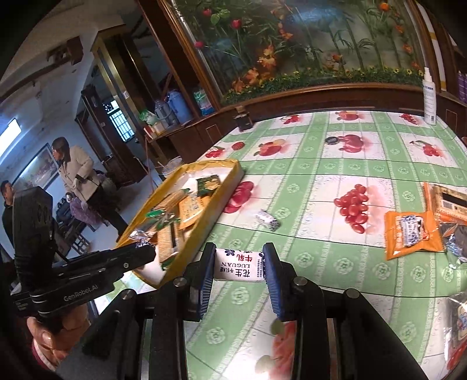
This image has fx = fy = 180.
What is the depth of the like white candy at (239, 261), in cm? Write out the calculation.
Actual span ≈ 2.2 cm
Endpoints: (239, 281), (240, 250)
Span in pixels = √((240 - 239)² + (281 - 250)²) = 31 px
Depth = focal length · actual span / span in pixels = 180 · 2.2 / 31 = 12.8 cm
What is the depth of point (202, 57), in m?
1.138
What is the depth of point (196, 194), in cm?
35.0
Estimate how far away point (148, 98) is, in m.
1.768
